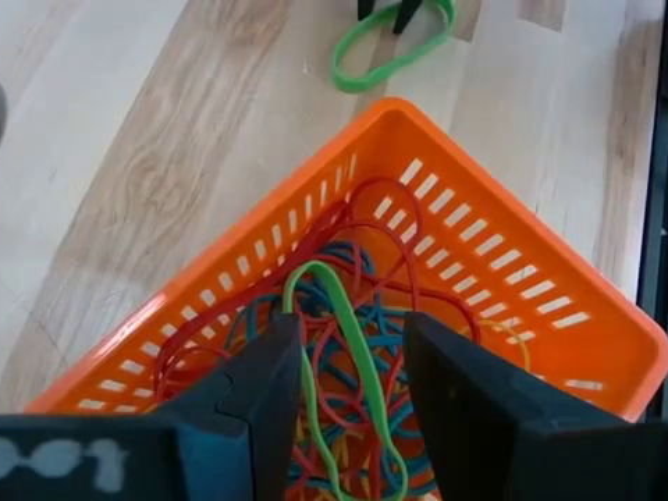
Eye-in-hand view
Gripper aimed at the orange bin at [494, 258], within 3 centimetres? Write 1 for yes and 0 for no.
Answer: 0
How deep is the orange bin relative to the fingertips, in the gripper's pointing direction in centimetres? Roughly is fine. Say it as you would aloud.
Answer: four centimetres
